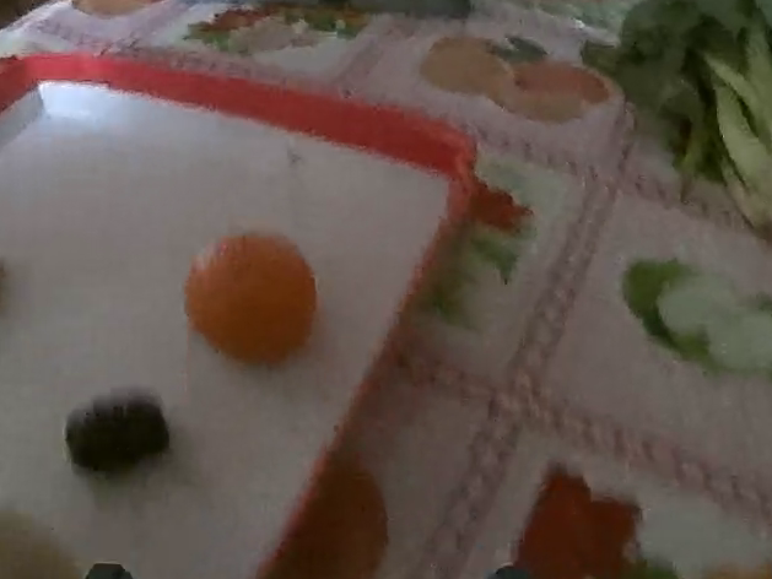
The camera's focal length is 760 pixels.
To slide the dark fruit located at x=112, y=434 toward the orange located at x=248, y=291, which way should I push it, left or right, from the camera's view?
=> right
Someone faces the lens and wants the orange located at x=248, y=291. Starting from the white chunk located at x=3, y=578, which way should they reach, their left or right?
=> left
If this photo were flipped upside down, would the orange located at x=248, y=291 appear above the white chunk?
=> no
